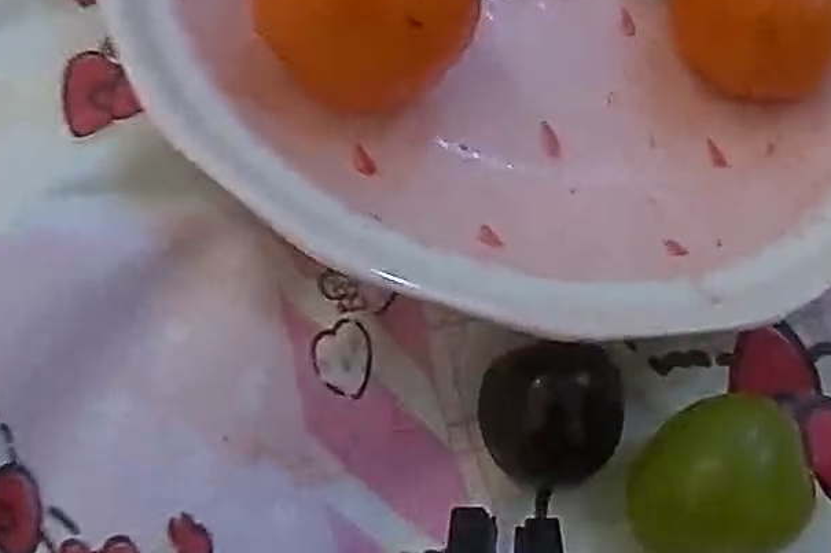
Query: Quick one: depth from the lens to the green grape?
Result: 5.1 in
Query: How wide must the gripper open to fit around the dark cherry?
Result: 1.0 in
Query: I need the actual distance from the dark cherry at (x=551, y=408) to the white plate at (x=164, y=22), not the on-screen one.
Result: 4.0 in
